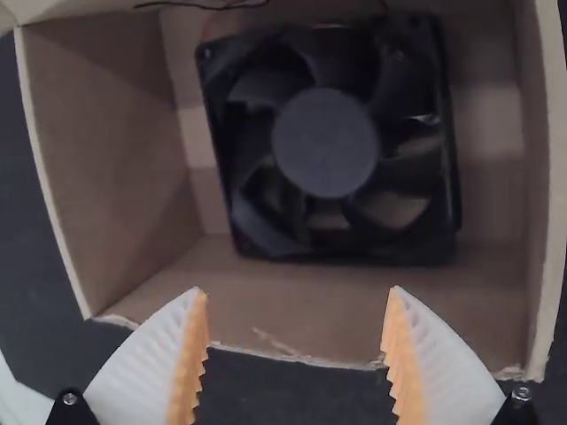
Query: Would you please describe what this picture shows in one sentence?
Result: A black cooling fan lies inside an open cardboard box, with two ridged gripper fingers visible at the bottom of the view.
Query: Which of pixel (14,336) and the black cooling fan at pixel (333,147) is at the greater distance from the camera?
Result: pixel (14,336)
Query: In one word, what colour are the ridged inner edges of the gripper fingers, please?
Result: Orange
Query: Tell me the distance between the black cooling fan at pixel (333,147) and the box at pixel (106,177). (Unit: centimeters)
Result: about 9.1 cm
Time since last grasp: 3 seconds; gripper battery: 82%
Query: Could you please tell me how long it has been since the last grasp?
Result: It has been 3 seconds since the last grasp.
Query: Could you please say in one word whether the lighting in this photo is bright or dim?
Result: Dim
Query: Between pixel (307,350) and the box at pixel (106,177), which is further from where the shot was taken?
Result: the box at pixel (106,177)
